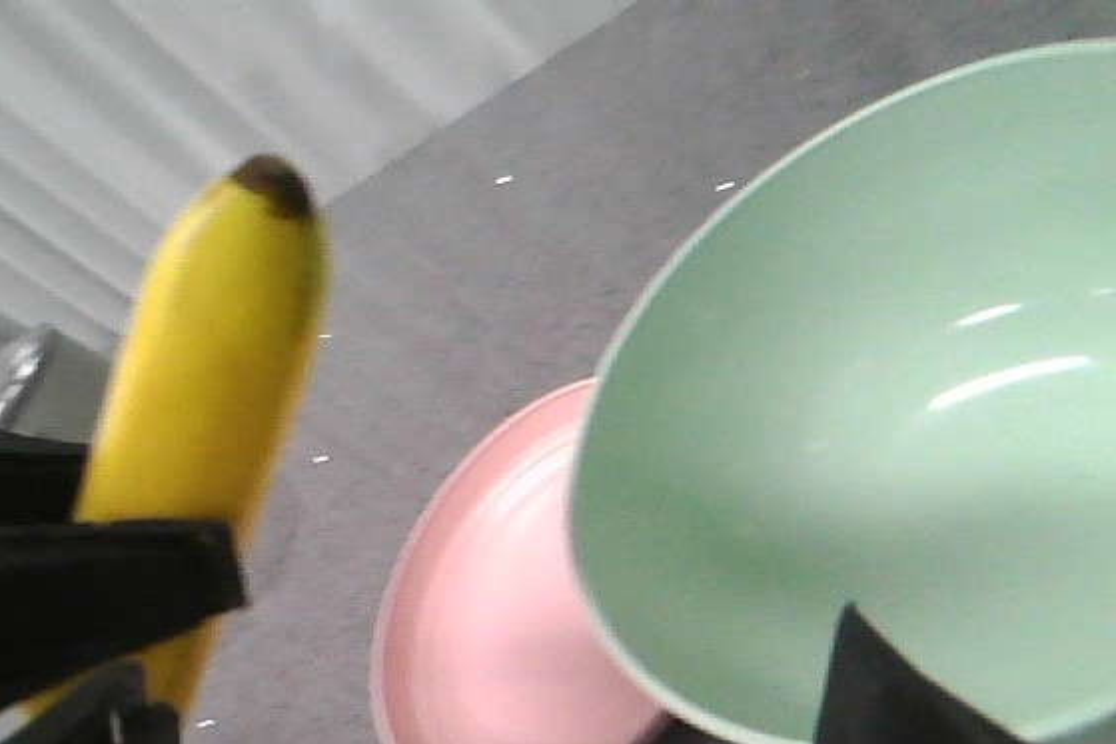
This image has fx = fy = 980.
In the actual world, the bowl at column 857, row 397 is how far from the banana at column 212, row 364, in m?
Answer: 0.228 meters
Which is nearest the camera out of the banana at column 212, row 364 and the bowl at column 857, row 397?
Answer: the banana
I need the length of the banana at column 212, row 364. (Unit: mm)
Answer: 71 millimeters
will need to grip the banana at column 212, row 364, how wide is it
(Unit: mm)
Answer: 33 millimeters
